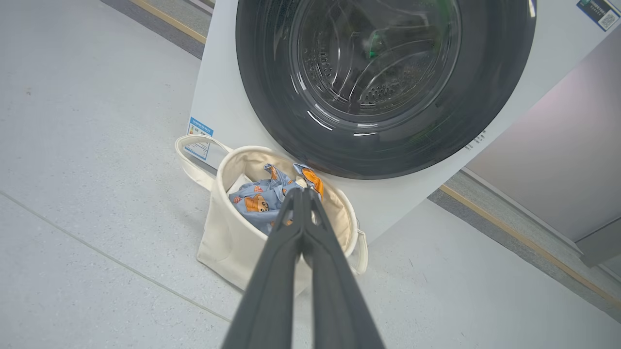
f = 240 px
Is point 58,137 farther from the camera than point 471,137? (Y/N)
Y
Estimate the real-world distance between point 490,202 and point 144,91. Measure in centimeters.
The distance is about 179.7 centimeters.
Is point 490,202 more remote from the camera than point 204,289? (Y/N)
Y
How far away does point 144,91 sit from the point where this was shot? Measure in centimeters.
The camera is 86.6 centimeters from point 144,91.
